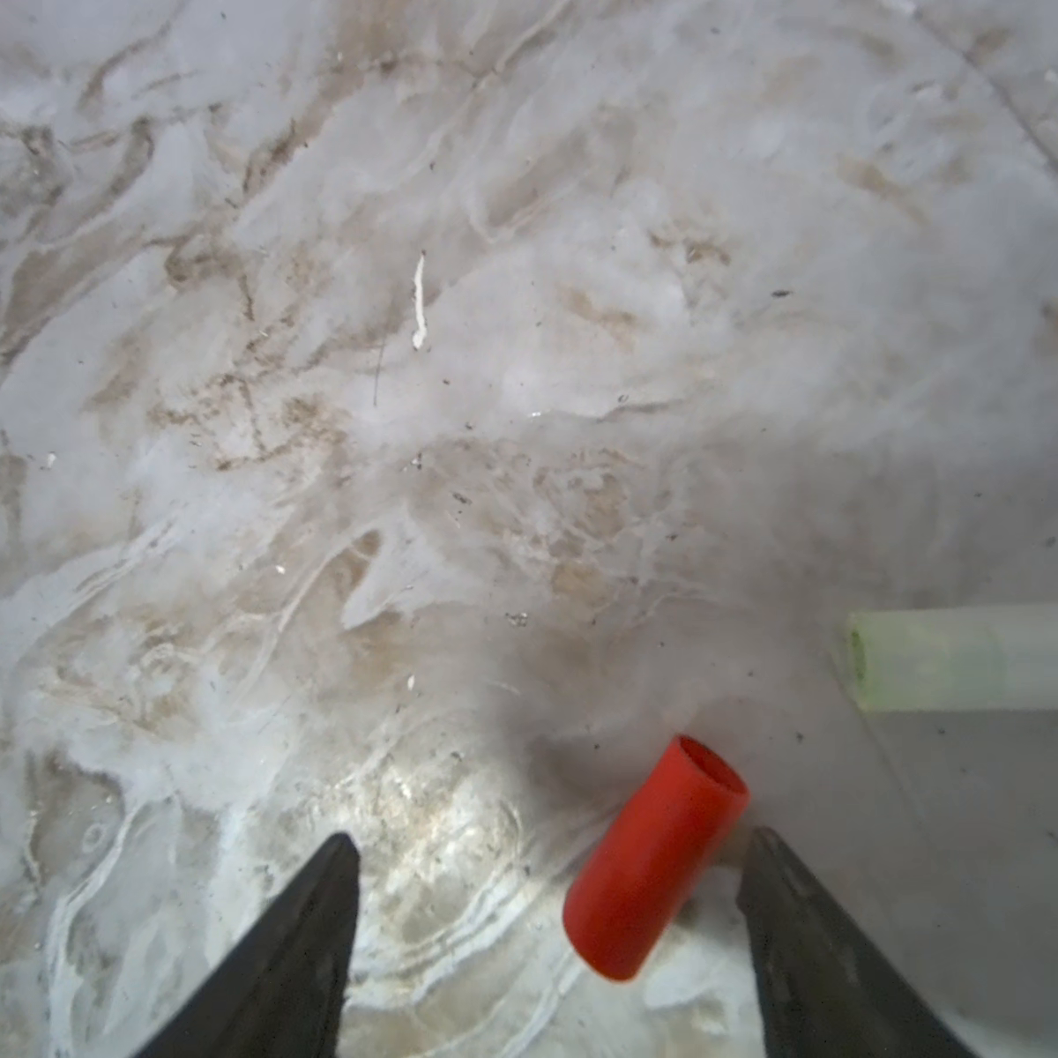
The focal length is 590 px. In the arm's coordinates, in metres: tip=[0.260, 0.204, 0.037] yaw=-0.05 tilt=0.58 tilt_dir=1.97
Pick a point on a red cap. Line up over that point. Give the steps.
Red cap: pixel (631, 887)
Where the gripper would land: (587, 806)
Gap right in the picture ≈ 0.010 m
Gap up in the picture ≈ -0.006 m
Picture right, in the arm's axes = (cos(yaw), sin(yaw)) = (cos(-0.05), sin(-0.05)) = (0.999, -0.050)
Picture up, in the arm's axes = (-sin(yaw), cos(yaw)) = (0.050, 0.999)
Move = gap right * picture right + gap up * picture up = 0.010 * (0.999, -0.050) + (-0.006) * (0.050, 0.999) = (0.010, -0.006) m
Goal = tip + move = (0.260, 0.204) + (0.010, -0.006) = (0.270, 0.198) m
Length of the move = sqrt(0.010^2 + (-0.006)^2) = 0.012 m
Lined up before moving (within 0.02 m)? 0.012 < 0.02, so yes
